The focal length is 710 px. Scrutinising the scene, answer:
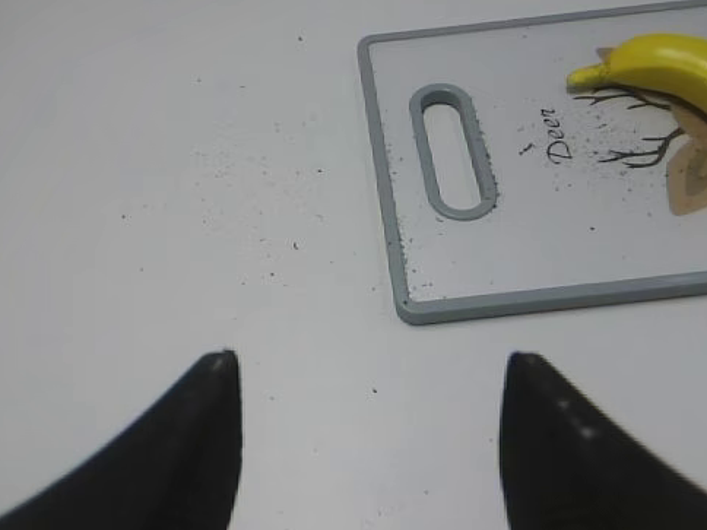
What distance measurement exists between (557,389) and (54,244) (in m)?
0.371

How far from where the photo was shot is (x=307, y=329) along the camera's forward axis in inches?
14.77

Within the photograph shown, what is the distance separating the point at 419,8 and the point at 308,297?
25.4 centimetres

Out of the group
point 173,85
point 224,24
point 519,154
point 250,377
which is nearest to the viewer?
point 250,377

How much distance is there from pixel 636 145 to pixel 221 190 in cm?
24.9

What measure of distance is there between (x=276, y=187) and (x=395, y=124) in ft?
0.279

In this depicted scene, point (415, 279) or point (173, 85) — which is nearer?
point (415, 279)

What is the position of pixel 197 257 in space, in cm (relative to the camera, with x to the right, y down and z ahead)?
(-8.7, -0.4, 40.4)

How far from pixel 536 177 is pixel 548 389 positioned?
0.327 m

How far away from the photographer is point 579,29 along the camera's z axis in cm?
48.3

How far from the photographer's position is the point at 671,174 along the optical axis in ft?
1.341

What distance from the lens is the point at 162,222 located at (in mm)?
419

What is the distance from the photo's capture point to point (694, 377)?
349 mm

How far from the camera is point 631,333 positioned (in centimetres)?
36.3

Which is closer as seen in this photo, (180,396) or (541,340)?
(180,396)

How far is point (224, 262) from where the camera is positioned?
0.401 metres

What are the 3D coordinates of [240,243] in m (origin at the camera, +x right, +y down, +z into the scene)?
(-0.064, -0.013, 0.408)

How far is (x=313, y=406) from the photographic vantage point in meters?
0.352

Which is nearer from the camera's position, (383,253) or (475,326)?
(475,326)

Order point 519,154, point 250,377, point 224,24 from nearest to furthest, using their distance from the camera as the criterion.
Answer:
point 250,377 < point 519,154 < point 224,24

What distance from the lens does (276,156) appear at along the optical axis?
1.453 ft

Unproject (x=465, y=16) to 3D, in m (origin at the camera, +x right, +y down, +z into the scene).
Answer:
(0.080, -0.179, 0.506)

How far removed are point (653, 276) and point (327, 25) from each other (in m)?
0.284
